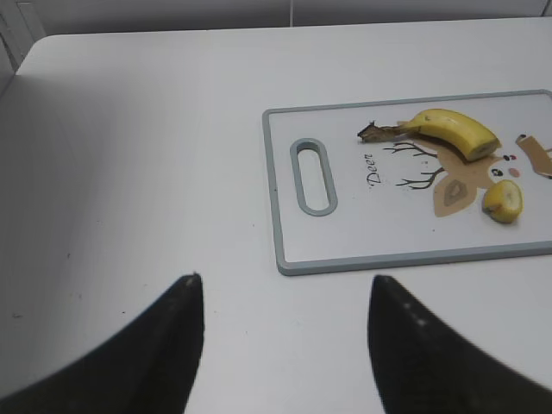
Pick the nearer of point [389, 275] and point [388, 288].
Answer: point [388, 288]
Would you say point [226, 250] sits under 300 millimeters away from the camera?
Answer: no
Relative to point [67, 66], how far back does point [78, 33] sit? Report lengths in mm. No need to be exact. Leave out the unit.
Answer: 90
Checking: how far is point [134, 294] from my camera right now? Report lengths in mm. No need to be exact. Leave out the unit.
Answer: 367
